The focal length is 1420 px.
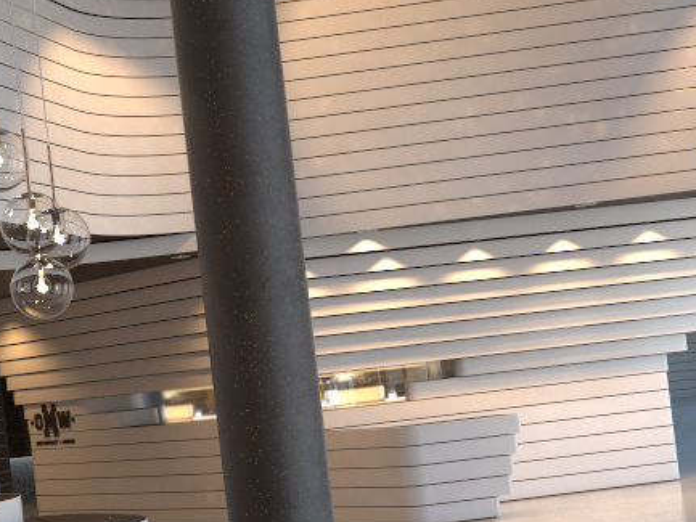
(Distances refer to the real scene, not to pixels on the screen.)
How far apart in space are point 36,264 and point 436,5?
970cm

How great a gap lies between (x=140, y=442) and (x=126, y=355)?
0.96 m

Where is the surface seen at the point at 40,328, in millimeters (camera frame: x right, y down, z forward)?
(-3491, 765, 15869)

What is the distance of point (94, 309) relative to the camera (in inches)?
595

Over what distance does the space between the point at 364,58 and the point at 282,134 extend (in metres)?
8.11

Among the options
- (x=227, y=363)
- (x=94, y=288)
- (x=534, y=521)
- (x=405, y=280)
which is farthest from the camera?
(x=94, y=288)

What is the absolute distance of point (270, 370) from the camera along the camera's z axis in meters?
4.85

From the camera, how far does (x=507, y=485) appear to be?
12.9m

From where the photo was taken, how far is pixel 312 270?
1323cm

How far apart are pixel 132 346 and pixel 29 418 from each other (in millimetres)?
2216

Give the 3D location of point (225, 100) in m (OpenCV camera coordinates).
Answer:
(-0.42, -0.55, 4.91)

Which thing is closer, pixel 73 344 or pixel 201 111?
pixel 201 111

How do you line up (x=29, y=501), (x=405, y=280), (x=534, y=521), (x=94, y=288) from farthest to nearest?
(x=29, y=501), (x=94, y=288), (x=405, y=280), (x=534, y=521)

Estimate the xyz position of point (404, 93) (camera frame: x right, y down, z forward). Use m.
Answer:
(0.49, -1.50, 12.95)

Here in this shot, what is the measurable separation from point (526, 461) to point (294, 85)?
438 centimetres

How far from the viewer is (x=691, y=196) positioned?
1361cm

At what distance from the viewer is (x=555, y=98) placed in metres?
12.9

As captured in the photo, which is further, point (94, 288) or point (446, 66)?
point (94, 288)

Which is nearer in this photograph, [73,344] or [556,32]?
[556,32]

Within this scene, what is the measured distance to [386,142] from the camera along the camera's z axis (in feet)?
42.4

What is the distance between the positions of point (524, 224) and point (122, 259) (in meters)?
3.74

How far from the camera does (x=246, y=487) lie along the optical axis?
484 centimetres

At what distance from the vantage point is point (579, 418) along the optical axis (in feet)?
47.0
